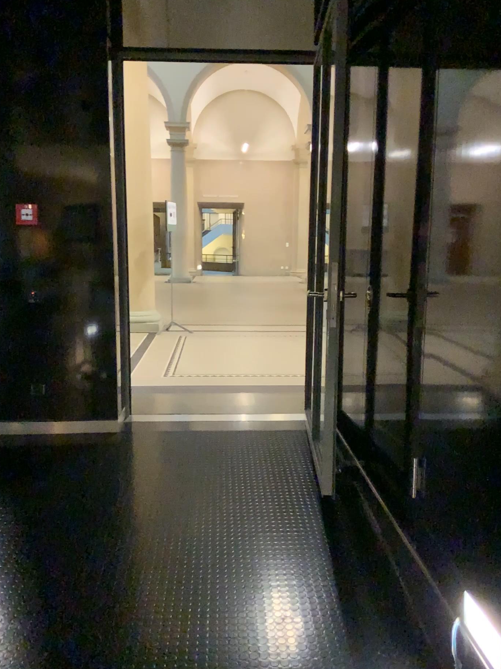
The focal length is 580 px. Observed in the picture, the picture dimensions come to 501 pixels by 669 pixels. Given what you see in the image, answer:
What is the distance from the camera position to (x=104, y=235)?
12.5ft

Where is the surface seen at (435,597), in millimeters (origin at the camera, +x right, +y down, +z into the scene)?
(655, 930, 2078)

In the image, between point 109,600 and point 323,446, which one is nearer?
point 109,600

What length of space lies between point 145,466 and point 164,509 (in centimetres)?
57

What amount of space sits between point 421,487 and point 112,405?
2387 mm

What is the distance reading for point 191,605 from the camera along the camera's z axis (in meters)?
2.29

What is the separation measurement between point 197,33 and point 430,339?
10.00ft

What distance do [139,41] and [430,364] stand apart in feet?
10.7

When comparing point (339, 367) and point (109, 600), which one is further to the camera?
point (339, 367)

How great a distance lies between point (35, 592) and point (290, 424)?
226cm

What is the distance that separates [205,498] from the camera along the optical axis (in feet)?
10.2

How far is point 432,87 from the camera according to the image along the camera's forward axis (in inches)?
81.8

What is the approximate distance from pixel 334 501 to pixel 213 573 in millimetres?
858

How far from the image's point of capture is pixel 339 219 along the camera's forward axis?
2804 millimetres

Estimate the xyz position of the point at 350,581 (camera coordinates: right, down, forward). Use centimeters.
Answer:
(42, 103, 246)

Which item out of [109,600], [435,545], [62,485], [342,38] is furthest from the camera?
[62,485]

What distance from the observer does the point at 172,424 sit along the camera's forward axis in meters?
4.27

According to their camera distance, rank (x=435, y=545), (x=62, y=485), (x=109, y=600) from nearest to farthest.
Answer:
(x=435, y=545) → (x=109, y=600) → (x=62, y=485)

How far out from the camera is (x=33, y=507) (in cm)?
295

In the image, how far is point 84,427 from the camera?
13.1 feet

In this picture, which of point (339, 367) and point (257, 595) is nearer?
point (257, 595)

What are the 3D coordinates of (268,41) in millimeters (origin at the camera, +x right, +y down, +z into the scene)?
(125, -2041, 4001)

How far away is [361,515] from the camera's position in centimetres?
292
